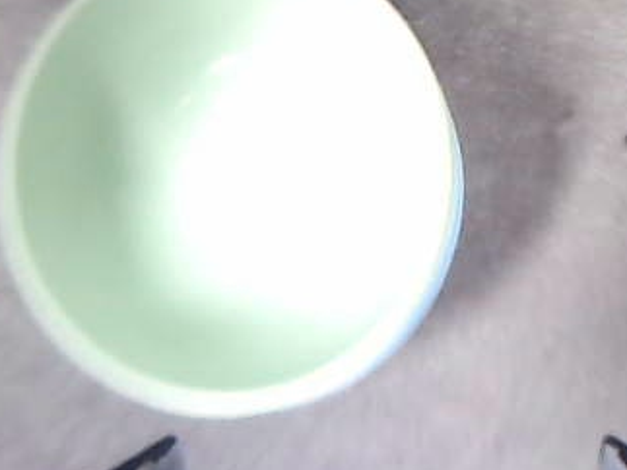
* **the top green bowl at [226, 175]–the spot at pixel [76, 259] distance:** 67 millimeters
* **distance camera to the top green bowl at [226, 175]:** 342 millimeters
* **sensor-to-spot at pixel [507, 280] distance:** 318 millimeters
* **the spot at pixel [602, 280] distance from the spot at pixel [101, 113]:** 188 millimeters
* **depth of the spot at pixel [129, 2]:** 308 millimeters
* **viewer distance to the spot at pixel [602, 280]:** 309 millimeters
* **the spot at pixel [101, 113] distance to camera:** 321 millimeters
